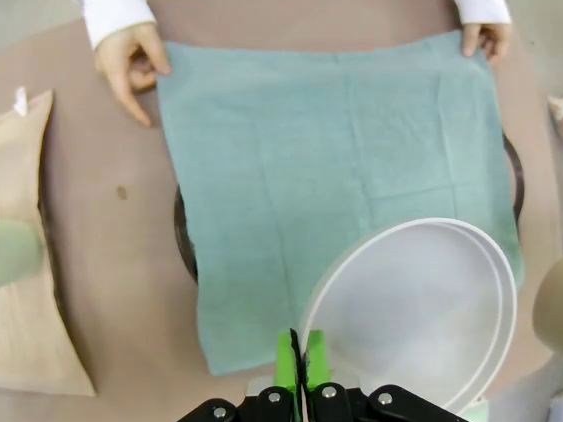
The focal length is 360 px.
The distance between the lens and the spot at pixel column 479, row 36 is 0.392 m.
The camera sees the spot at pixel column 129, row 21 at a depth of 0.314 m.
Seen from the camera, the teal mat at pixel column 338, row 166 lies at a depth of 0.388 m.
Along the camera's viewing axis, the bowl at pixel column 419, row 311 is 0.170 m out.
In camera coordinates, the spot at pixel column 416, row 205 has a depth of 0.396 m.
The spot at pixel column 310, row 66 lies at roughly 0.404 m from the camera.
